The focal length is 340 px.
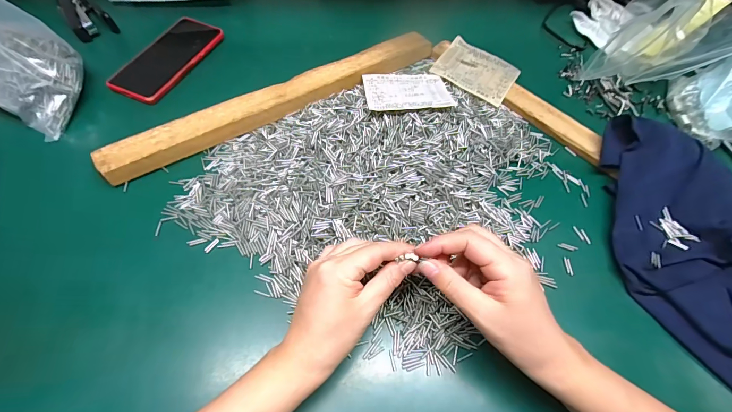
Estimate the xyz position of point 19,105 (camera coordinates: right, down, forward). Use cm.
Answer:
(-39.9, -11.6, 39.5)

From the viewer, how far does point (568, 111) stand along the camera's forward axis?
491 millimetres

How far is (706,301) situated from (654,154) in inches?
6.26

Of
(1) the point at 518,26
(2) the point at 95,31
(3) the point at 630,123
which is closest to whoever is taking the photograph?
(3) the point at 630,123

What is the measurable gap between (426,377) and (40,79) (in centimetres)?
53.5

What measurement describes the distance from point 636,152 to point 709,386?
0.24 m

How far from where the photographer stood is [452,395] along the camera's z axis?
0.30 m

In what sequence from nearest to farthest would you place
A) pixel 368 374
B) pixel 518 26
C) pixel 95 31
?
pixel 368 374, pixel 95 31, pixel 518 26

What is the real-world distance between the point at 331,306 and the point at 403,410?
0.12 m

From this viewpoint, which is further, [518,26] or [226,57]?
[518,26]

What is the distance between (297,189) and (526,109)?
32.0 cm

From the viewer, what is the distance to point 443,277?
26.1cm

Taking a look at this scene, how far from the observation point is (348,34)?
1.968 ft

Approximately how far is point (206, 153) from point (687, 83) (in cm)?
65.8

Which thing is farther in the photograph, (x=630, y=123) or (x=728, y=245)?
(x=630, y=123)

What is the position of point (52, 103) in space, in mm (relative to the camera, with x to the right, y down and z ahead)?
(-376, -123, 411)

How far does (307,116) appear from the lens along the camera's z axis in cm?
44.2

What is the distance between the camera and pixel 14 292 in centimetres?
44.5

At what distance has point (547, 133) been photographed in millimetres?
455

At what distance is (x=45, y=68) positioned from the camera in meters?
0.40

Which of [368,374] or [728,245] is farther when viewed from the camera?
[728,245]

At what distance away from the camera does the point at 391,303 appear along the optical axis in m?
0.33

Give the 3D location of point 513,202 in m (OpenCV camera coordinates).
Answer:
(0.172, -0.004, 0.399)
